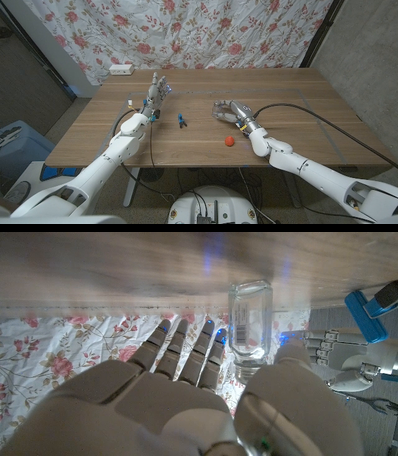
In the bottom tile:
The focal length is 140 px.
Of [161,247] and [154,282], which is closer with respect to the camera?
[161,247]

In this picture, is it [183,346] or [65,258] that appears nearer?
[65,258]

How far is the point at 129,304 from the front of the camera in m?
0.23

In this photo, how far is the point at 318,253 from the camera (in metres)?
0.08

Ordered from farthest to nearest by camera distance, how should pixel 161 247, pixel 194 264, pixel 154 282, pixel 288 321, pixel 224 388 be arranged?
pixel 288 321, pixel 224 388, pixel 154 282, pixel 194 264, pixel 161 247

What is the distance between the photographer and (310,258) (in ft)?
0.28

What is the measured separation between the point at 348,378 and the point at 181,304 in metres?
0.38

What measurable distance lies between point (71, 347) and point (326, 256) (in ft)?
2.02

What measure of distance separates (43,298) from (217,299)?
21.5cm

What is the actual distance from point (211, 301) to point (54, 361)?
1.726 feet

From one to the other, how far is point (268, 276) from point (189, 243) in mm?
83

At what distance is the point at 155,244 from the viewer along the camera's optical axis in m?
0.06

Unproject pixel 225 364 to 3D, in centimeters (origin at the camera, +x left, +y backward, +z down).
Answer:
(-11.7, -67.9, 7.2)

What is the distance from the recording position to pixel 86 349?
46.5cm

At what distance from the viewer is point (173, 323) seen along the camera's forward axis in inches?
22.61

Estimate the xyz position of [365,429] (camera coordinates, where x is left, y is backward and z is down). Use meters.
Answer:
(-1.602, -1.368, 0.724)

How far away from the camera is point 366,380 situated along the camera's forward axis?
0.28 metres

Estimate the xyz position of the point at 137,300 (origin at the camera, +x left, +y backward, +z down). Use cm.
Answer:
(9.1, -19.8, -6.4)

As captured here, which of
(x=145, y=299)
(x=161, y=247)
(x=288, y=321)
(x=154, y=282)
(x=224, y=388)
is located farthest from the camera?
(x=288, y=321)

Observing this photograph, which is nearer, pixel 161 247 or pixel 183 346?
pixel 161 247

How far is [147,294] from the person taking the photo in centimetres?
16.2

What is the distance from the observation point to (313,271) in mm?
107

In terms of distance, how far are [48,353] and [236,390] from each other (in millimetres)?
733
